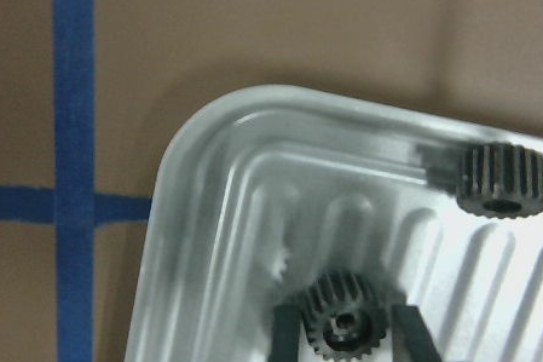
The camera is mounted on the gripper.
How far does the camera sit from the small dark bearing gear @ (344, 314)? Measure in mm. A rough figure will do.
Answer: That's 149 millimeters.
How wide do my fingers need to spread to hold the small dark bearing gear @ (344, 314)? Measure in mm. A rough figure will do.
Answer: Probably around 20 millimeters.
